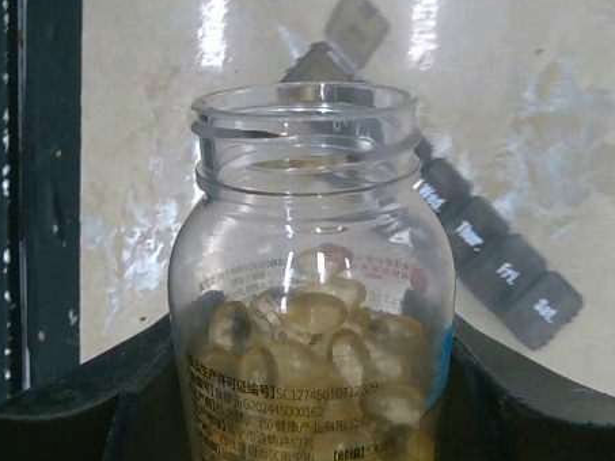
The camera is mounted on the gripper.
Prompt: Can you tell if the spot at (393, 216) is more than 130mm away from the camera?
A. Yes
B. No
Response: B. No

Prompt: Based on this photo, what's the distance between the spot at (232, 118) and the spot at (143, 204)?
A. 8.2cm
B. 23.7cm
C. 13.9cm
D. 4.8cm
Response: B. 23.7cm

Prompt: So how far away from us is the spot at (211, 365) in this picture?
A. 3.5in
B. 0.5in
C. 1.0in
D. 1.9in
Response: A. 3.5in

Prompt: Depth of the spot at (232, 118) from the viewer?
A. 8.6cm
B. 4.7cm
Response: A. 8.6cm

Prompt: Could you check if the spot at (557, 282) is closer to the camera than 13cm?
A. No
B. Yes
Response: A. No

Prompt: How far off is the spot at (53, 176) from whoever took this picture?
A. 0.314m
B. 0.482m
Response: A. 0.314m

